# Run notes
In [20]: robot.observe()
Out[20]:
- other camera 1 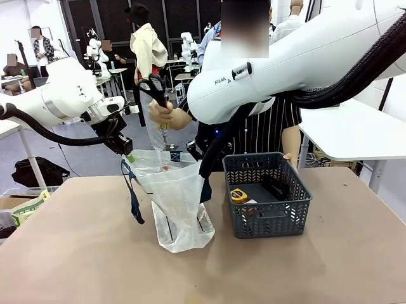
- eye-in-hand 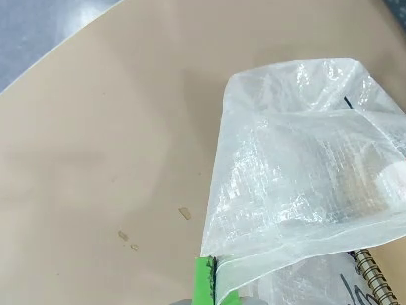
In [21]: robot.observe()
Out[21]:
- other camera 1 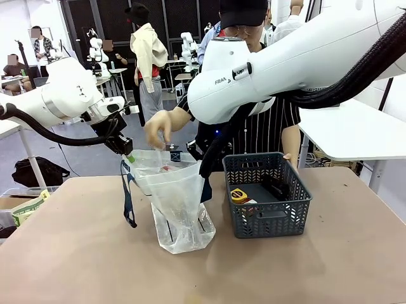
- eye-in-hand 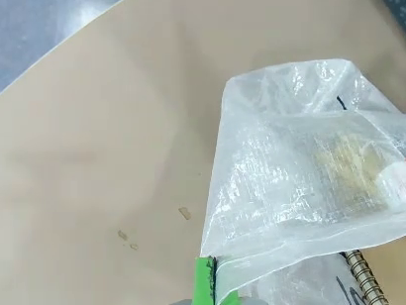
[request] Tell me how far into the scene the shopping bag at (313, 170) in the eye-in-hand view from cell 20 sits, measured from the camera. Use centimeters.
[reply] 20.5 centimetres
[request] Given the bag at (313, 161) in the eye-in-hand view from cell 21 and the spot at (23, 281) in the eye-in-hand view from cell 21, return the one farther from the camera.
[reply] The spot at (23, 281) in the eye-in-hand view from cell 21
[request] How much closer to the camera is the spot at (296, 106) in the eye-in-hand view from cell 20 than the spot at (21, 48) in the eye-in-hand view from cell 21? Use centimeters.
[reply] 82.1 centimetres
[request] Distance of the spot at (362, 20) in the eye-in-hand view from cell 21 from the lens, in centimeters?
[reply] 34.4 centimetres
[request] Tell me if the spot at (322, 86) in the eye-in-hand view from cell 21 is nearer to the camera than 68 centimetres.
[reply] Yes
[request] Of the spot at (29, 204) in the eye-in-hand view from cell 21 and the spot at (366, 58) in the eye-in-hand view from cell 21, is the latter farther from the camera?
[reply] Yes
